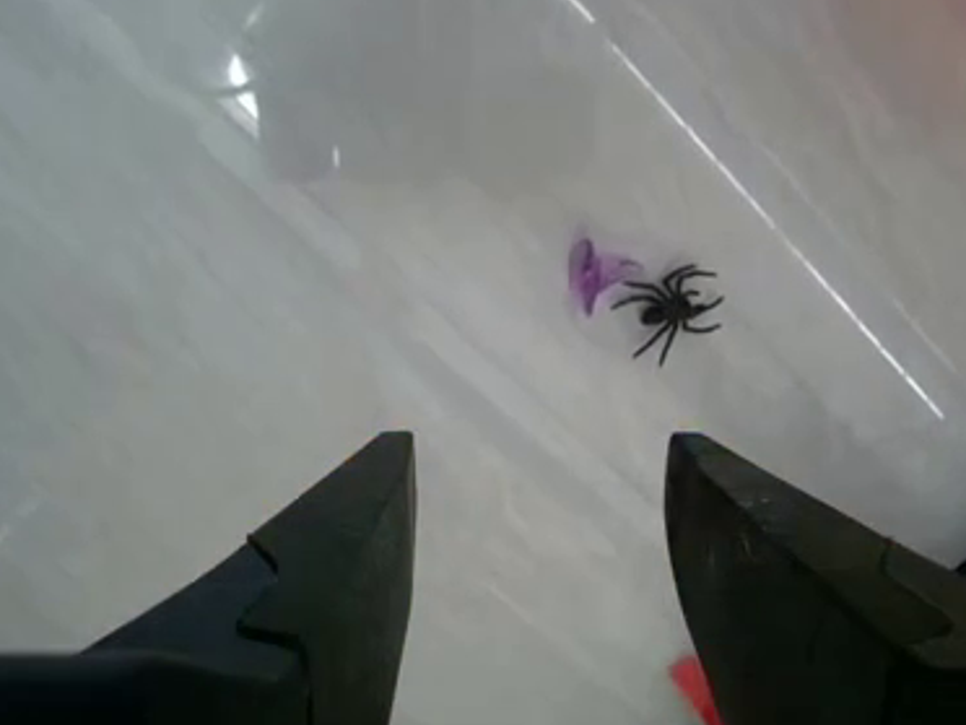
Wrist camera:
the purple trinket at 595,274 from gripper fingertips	0.160 meters
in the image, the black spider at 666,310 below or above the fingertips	above
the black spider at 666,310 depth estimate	0.269 meters
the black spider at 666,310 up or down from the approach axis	down
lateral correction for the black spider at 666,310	0.048 meters right
